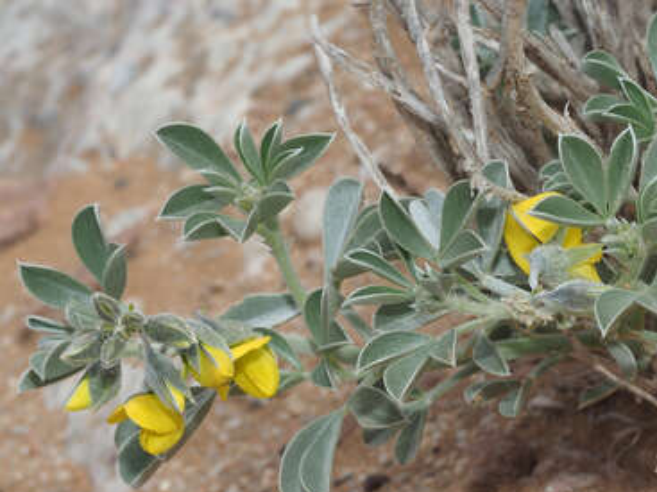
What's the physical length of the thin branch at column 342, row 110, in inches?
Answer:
Around 1.8 inches long.
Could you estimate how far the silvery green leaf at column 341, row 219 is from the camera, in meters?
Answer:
Depth: 0.343 meters.
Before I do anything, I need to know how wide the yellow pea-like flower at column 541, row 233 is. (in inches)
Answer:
I'd put it at 0.7 inches.
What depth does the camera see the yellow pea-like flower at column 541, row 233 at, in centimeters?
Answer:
Its depth is about 31.7 centimeters.
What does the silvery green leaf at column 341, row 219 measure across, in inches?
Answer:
Around 0.3 inches across.
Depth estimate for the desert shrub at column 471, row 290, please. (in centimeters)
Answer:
Somewhere near 31.9 centimeters.
